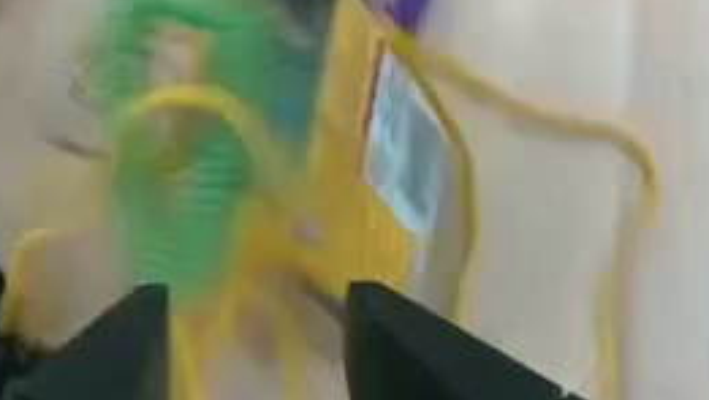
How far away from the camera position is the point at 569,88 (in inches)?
10.92

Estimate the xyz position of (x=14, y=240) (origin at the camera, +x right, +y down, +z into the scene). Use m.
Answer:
(-0.089, 0.011, 0.221)

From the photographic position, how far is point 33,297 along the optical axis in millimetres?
217

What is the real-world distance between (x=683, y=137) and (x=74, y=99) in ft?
0.58

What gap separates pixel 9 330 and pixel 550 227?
0.15 metres

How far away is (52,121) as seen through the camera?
9.25 inches

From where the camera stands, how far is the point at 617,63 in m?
0.28

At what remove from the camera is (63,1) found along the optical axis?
249 millimetres

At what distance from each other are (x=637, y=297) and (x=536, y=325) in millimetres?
30

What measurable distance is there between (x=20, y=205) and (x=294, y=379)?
8.5cm

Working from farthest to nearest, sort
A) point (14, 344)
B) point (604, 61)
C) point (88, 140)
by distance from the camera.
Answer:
1. point (604, 61)
2. point (88, 140)
3. point (14, 344)

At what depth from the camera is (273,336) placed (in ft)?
0.75

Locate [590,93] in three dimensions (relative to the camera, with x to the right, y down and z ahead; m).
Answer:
(0.068, -0.032, 0.278)

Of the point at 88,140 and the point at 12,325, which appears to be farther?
the point at 88,140

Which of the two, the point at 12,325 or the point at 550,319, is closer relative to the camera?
the point at 12,325

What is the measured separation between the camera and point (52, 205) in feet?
0.74

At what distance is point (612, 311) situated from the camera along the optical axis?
25.4 cm

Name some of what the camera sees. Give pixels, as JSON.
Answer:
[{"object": "green ring", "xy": [183, 129]}]
